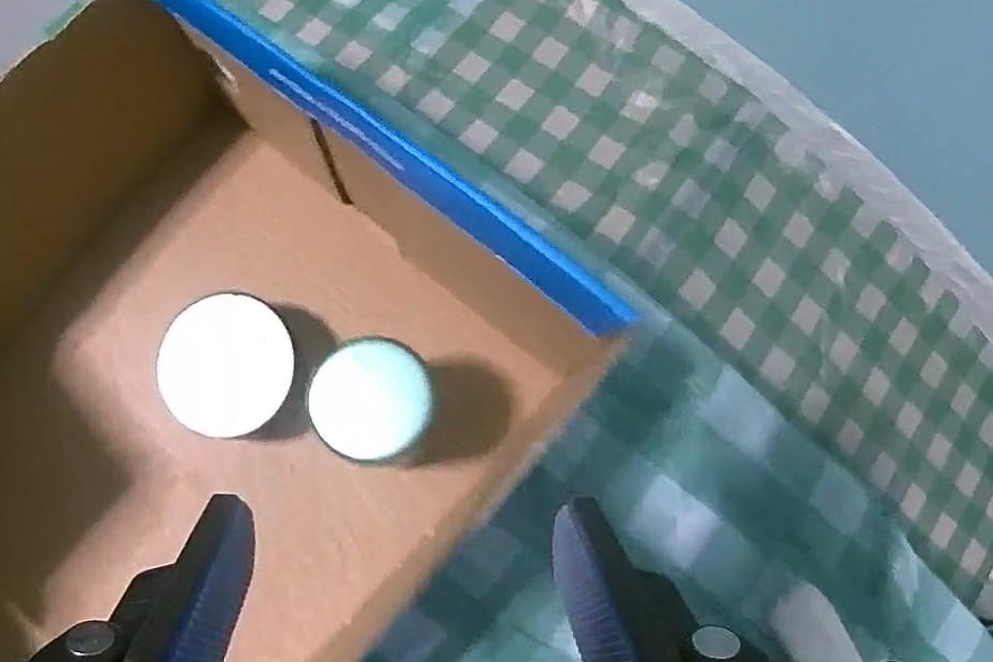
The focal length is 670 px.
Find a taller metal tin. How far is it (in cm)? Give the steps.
Location: (371, 399)
Edges: (337, 453), (407, 347)
Apparent size = sqrt((407 - 337)**2 + (453 - 347)**2) = 127 px
Physical size ~ 4.3 cm
Distance from the camera = focal length * physical size / apparent size = 670 * 4.3 / 127 = 22.7 cm
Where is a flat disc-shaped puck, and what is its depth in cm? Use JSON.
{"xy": [225, 363], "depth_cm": 26.4}
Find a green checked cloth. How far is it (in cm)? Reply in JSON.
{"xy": [700, 209], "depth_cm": 62.7}
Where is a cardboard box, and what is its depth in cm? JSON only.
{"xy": [21, 338], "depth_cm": 30.4}
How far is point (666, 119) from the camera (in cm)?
65.4
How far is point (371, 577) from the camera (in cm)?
27.3
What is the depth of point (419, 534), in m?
0.275
